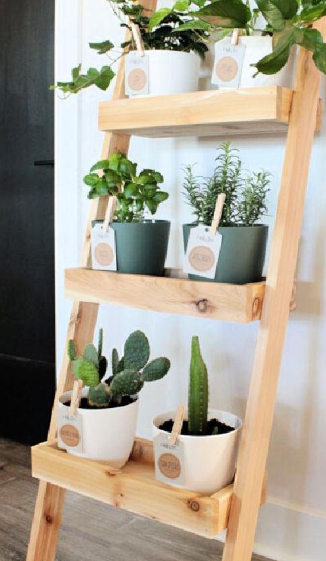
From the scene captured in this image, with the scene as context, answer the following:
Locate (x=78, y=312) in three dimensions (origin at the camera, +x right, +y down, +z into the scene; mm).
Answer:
(-200, 76, 1705)

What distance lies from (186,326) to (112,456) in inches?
20.6

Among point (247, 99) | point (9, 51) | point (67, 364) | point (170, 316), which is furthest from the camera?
point (9, 51)

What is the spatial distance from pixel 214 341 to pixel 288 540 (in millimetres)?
524

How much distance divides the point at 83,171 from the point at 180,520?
1.13m

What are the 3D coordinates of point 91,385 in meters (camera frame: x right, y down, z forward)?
(-0.15, 0.22, 1.55)

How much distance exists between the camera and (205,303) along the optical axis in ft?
4.65

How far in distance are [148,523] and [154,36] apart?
128 centimetres

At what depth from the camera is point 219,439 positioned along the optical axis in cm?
143

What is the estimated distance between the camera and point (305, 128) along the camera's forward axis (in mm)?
1420

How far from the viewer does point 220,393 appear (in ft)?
6.30

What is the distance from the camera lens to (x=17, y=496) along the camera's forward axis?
2.14 metres

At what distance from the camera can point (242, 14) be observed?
1.36m

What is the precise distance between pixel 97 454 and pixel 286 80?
87 cm

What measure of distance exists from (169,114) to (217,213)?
25 cm

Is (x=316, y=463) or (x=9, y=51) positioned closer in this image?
(x=316, y=463)

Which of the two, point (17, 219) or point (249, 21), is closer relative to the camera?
point (249, 21)

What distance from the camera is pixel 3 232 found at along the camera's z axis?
2.57 metres

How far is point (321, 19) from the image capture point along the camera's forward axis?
144cm

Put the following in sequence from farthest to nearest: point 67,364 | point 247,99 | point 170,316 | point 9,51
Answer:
point 9,51, point 170,316, point 67,364, point 247,99

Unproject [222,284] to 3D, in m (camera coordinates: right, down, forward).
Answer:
(0.12, 0.01, 1.39)

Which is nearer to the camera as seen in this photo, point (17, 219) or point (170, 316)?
point (170, 316)

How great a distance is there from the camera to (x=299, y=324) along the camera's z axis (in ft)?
5.77
